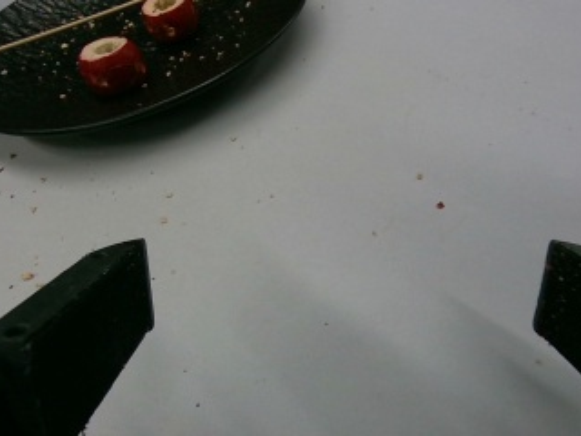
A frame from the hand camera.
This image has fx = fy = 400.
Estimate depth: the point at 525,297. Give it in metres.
0.114
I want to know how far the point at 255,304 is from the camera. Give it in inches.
5.1
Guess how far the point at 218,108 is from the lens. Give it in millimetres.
197
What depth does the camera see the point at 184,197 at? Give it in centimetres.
16.5
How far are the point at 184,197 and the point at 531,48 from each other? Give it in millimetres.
173
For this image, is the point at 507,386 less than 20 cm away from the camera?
Yes
